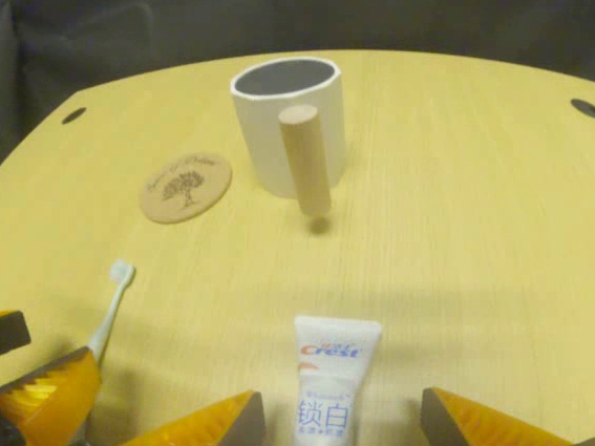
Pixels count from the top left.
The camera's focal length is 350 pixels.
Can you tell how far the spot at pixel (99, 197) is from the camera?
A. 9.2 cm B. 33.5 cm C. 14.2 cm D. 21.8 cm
B.
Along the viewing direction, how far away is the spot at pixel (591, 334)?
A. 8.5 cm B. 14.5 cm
B.
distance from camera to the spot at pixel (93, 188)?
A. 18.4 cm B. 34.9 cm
B.
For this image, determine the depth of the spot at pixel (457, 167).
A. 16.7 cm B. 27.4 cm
B.
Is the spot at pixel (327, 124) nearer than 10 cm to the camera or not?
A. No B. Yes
A.
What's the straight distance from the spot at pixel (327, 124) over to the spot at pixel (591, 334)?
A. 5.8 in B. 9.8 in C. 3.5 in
B.
